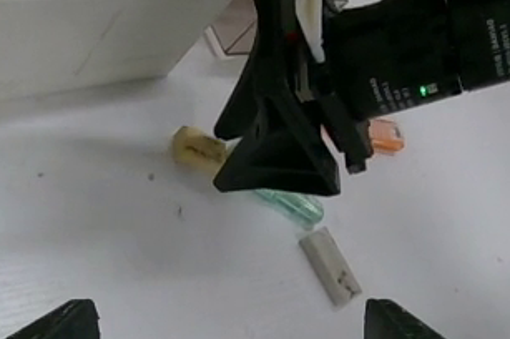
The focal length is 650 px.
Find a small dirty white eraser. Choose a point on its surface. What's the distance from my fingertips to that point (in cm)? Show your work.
Where the fingertips would meet: at (226, 312), depth ~ 14.9 cm
Small dirty white eraser: at (326, 258), depth ~ 45.2 cm
Ahead = object depth - fingertip depth = 45.2 - 14.9 = 30.3 cm
Right of the fingertips ~ 5.7 cm
Down from the fingertips ~ -0.5 cm
Total distance = sqrt(ahead**2 + right**2 + down**2) = sqrt(30.3**2 + 5.7**2 + (-0.5)**2) = 30.8 cm
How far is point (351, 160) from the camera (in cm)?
35.6
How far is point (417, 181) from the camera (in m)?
0.575
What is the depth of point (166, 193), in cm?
40.4
